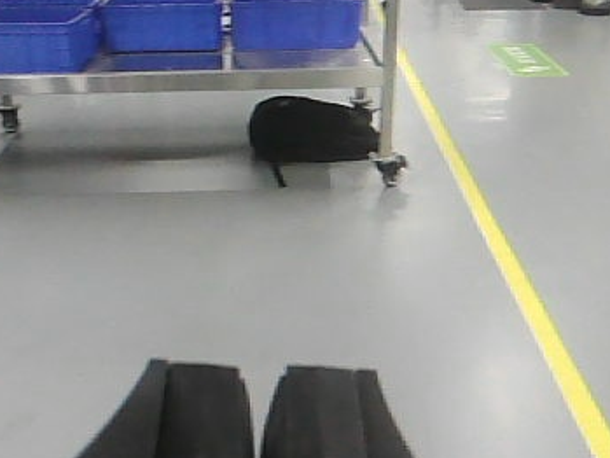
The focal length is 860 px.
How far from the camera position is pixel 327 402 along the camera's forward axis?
0.106 m

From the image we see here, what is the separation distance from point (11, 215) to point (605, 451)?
174.2 centimetres

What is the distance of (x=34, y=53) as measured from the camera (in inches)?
102.83

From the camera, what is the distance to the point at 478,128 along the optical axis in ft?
11.121

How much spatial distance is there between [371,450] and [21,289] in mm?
2141

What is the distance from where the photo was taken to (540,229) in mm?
2516

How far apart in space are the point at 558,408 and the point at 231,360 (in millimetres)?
656

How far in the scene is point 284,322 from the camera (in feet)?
6.507

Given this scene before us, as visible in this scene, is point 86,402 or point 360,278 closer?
point 86,402

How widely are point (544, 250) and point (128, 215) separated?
1.175 metres

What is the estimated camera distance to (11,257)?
7.459 feet

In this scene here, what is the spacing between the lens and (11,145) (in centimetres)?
311.9

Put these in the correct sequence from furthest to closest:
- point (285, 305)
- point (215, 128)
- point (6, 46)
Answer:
point (215, 128) → point (6, 46) → point (285, 305)

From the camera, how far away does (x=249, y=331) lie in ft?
6.384

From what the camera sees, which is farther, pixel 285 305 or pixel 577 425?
pixel 285 305

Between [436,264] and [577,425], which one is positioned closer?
[577,425]

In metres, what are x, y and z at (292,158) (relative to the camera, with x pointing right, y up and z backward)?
(-0.043, 0.246, -3.005)

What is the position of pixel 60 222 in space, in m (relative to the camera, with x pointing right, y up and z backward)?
(-0.717, 0.018, -2.491)

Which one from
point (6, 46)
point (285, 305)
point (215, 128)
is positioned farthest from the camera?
point (215, 128)

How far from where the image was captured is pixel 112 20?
2.909 meters

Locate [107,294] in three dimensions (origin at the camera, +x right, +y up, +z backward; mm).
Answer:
(-484, -161, -2092)

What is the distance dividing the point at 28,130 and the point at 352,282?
5.630 feet

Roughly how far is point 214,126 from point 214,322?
1.523 metres
